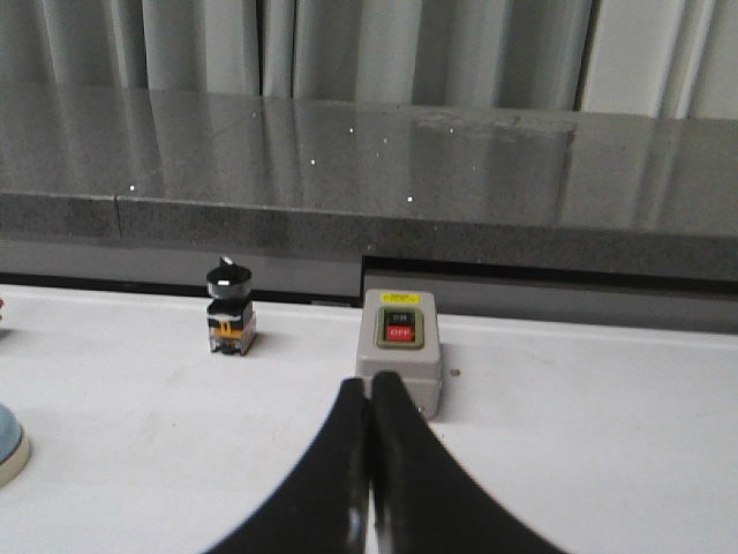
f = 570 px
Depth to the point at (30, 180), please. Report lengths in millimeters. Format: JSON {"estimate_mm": 542}
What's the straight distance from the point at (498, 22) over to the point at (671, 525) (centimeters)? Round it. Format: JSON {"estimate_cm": 90}
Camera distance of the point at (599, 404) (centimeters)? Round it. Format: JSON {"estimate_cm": 42}
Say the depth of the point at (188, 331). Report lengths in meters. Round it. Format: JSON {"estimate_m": 0.49}
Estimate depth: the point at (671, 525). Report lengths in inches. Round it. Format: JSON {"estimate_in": 13}
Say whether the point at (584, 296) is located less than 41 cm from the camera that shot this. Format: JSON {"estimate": false}
